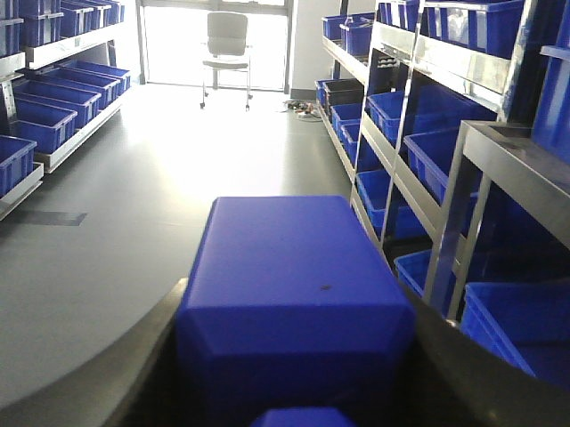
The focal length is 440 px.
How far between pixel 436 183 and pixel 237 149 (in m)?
2.264

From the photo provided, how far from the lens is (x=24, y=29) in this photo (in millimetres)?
2121

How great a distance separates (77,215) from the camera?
2234 millimetres

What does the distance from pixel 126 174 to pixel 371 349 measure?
286.4 centimetres

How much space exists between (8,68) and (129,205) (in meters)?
0.841

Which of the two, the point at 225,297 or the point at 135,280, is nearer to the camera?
the point at 225,297

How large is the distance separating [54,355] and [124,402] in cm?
156.5

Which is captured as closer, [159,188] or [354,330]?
[354,330]

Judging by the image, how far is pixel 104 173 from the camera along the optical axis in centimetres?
275.3

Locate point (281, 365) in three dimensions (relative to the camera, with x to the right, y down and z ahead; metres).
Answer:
(0.000, 0.031, 0.083)

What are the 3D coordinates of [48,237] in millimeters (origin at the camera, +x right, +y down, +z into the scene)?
(-1075, 179, 2024)

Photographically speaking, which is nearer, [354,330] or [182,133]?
[354,330]

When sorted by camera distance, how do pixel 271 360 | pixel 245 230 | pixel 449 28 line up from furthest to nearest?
1. pixel 449 28
2. pixel 245 230
3. pixel 271 360

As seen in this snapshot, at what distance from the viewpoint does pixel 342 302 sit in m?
0.084

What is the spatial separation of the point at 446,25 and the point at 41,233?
6.207 ft

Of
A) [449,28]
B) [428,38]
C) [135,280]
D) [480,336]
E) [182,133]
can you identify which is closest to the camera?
[480,336]

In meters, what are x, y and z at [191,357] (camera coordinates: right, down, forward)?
(-0.018, 0.031, 0.085)

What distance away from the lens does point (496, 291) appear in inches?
37.52

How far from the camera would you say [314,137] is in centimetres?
368.9

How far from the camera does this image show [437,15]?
1.259 meters

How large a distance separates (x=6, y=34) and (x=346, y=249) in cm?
222.7

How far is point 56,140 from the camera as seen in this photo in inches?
95.33

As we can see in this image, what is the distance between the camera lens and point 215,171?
289.8 centimetres
